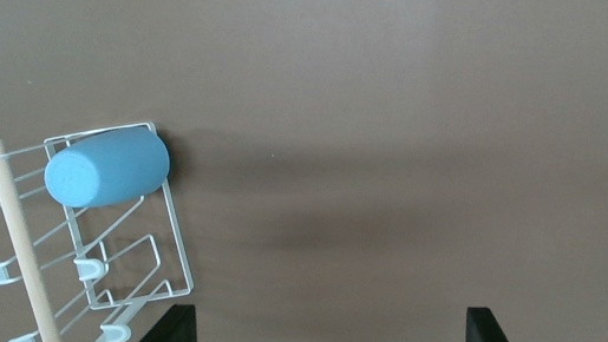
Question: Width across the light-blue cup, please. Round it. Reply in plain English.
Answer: It measures about 3 inches.

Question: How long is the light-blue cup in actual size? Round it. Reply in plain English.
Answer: Roughly 5 inches at its longest.

